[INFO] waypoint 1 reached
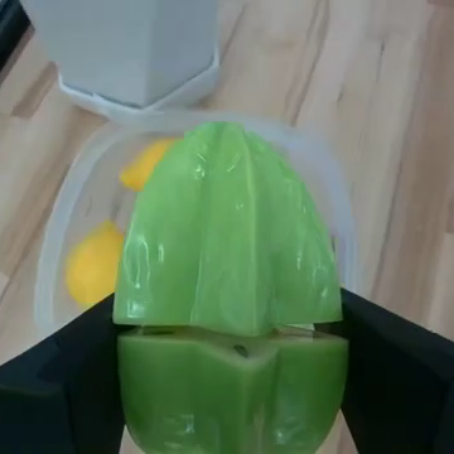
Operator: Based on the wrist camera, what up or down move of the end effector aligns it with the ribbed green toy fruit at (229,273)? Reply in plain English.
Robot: Target offset 2.1 centimeters up.
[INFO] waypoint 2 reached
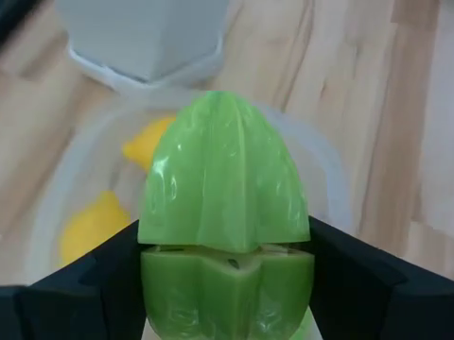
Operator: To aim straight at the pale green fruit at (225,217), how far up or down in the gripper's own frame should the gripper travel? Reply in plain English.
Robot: That's 1.8 centimeters up, gripper frame.
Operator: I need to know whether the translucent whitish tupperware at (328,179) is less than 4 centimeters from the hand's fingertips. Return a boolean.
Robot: False
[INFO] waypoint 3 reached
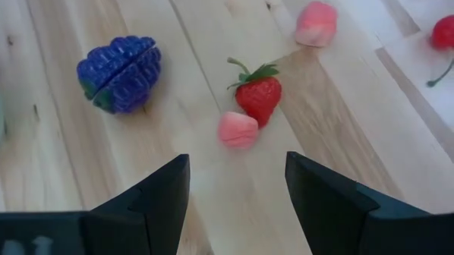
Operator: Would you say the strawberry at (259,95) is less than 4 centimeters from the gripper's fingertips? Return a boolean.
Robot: False
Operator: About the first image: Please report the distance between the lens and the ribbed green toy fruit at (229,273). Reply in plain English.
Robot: Approximately 7.8 centimeters.
